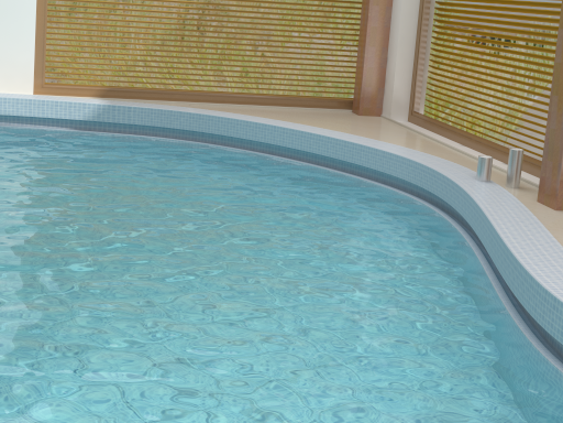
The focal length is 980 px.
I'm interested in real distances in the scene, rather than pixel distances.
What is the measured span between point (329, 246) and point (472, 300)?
128 centimetres

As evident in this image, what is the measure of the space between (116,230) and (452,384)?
3.00m

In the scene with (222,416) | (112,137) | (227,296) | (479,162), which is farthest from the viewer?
(112,137)

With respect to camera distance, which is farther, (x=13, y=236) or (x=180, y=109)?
(x=180, y=109)

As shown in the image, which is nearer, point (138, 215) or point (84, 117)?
point (138, 215)

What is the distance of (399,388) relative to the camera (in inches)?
179

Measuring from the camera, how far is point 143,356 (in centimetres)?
465

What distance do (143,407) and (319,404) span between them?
2.50ft

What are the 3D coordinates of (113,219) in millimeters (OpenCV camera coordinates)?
(-1233, 61, 7128)

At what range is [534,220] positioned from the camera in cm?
669

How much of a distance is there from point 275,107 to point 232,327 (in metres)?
7.36

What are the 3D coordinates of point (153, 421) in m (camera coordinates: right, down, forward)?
(-0.52, 0.85, 3.99)

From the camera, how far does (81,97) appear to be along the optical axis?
460 inches

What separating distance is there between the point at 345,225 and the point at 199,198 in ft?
4.20

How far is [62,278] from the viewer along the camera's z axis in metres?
5.69

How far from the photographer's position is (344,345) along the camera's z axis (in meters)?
5.03

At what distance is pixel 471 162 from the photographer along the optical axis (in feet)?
30.7

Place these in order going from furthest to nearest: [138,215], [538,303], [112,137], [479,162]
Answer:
[112,137] → [479,162] → [138,215] → [538,303]

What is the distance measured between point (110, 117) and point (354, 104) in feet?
10.6

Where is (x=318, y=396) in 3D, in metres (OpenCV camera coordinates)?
(0.16, 0.81, 4.39)

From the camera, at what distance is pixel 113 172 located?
881 centimetres

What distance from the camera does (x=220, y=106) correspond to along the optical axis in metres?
12.0

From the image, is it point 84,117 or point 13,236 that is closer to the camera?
point 13,236
